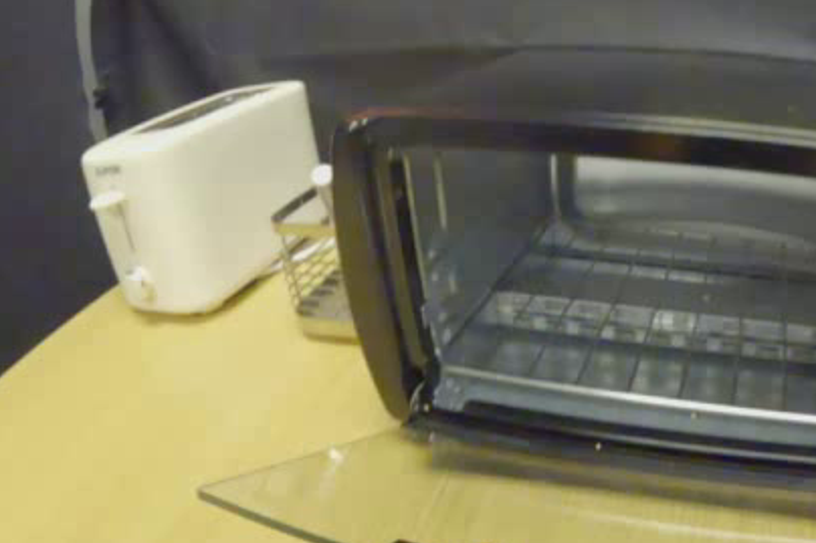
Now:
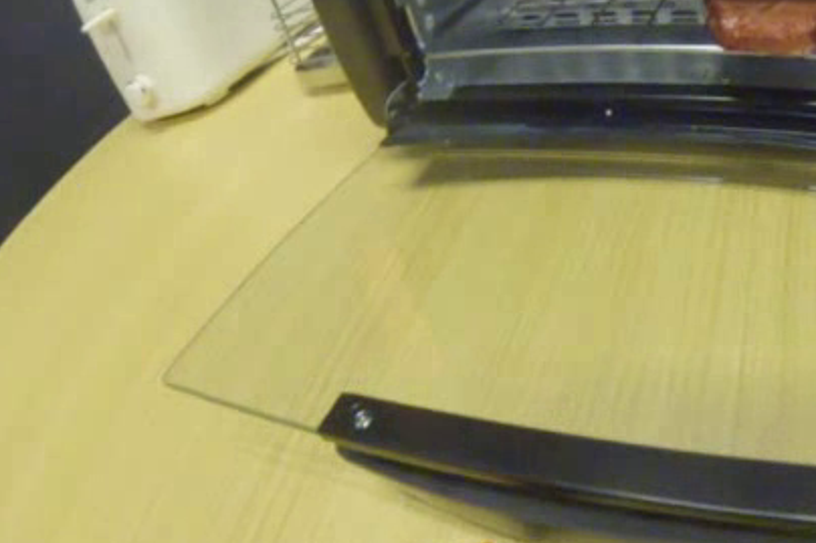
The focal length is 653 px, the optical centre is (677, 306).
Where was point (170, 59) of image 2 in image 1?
[171, 257]
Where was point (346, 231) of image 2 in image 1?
[366, 508]
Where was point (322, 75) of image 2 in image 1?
[322, 322]
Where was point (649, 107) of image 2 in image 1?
[631, 444]
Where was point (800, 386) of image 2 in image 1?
out of view
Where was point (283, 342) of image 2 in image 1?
out of view
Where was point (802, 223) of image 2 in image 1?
out of view
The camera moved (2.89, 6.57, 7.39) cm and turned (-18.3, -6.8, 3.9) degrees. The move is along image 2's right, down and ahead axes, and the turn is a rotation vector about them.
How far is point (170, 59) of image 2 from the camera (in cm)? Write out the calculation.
Same point in image 1: (171, 257)
Lens distortion: too large to triangulate
Depth by eye ≈ 33.6 cm
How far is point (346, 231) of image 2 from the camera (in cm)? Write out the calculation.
Same point in image 1: (366, 508)
Lens distortion: too large to triangulate
Depth by eye ≈ 26.0 cm
